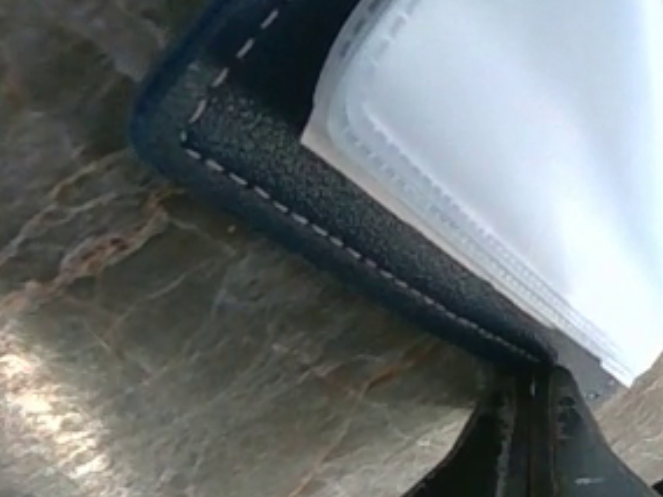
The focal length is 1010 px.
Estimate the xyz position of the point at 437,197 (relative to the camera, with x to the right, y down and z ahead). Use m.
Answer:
(0.011, -0.005, 0.105)

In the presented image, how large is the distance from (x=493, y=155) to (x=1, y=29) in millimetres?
48

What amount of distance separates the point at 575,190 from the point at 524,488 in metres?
0.037

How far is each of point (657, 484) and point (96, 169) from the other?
171mm

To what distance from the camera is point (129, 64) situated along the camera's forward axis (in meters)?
0.085

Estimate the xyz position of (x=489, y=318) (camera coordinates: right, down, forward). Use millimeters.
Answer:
(20, 9, 126)

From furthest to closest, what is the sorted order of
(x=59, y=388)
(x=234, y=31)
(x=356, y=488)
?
(x=356, y=488)
(x=59, y=388)
(x=234, y=31)

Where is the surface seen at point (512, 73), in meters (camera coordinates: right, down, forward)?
(0.018, -0.017, 0.098)

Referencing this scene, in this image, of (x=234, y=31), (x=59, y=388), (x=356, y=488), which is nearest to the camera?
(x=234, y=31)

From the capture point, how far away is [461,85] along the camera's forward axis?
9.6 centimetres

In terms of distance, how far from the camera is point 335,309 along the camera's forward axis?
11.7cm

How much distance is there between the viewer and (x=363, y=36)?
0.289ft

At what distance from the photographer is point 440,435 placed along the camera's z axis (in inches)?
5.85

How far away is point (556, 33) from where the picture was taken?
0.319 feet

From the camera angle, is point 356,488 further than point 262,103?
Yes

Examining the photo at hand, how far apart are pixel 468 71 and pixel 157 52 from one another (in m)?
0.028

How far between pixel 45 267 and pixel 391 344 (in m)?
0.046

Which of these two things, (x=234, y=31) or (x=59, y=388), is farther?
(x=59, y=388)

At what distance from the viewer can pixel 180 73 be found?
3.36 inches

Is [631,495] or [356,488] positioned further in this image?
[356,488]

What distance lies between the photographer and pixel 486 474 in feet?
0.318

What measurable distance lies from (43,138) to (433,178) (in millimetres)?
37

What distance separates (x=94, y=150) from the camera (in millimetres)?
89
